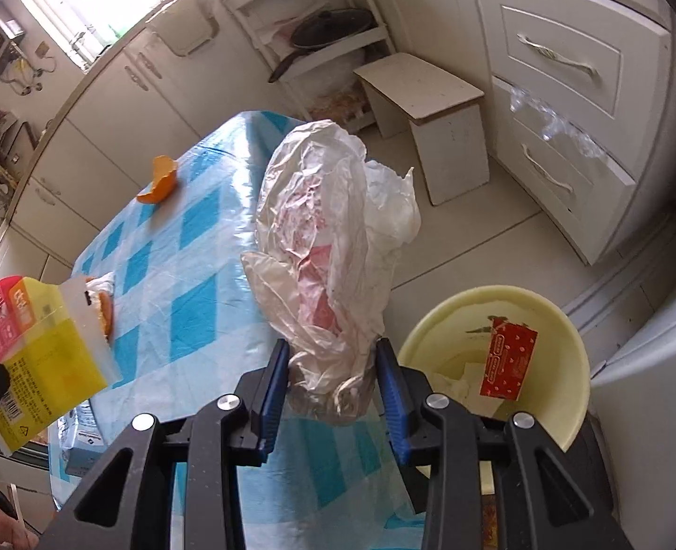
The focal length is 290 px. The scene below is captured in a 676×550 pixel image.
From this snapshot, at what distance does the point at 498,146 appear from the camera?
525mm

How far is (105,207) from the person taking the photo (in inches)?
39.48

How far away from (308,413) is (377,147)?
87.8 centimetres

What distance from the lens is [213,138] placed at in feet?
1.136

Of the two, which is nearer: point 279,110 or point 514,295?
point 514,295

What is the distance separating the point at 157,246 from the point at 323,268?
257 mm

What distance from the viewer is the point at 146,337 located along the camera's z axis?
0.690 ft

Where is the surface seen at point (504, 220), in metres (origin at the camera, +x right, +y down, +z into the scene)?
(0.383, -0.126, 0.580)

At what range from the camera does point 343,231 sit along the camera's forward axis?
104 mm

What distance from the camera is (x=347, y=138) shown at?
5.08 inches

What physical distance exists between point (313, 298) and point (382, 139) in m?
0.883

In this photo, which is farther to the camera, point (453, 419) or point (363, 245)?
point (363, 245)

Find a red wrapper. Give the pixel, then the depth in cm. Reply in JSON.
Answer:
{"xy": [507, 362], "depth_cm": 34.8}

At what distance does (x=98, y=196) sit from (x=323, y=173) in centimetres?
140.0

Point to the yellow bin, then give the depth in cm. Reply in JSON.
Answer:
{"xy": [569, 338], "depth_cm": 22.6}

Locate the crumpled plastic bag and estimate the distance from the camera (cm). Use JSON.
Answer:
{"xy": [329, 263], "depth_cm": 10.6}

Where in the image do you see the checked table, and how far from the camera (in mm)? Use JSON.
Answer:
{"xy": [202, 254], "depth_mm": 224}

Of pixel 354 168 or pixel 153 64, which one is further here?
pixel 153 64

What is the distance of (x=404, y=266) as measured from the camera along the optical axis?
632 millimetres

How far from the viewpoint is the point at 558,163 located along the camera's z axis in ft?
1.154

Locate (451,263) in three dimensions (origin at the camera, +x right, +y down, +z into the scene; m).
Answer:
(0.244, -0.026, 0.592)
